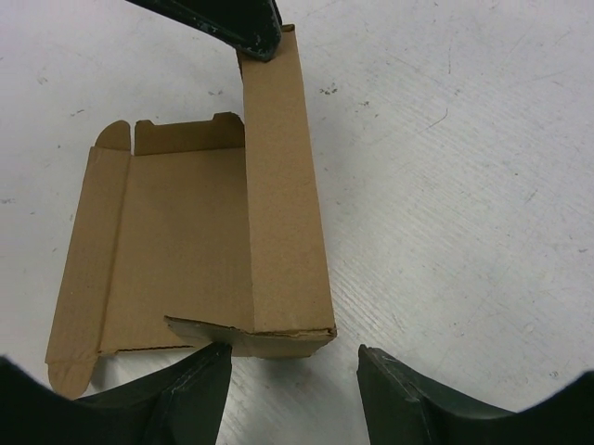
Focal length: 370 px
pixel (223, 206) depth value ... 9 inches
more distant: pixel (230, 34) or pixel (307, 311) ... pixel (230, 34)
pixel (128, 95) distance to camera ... 10 inches
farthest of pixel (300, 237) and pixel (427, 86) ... pixel (427, 86)
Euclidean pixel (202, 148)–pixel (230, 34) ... 4 inches
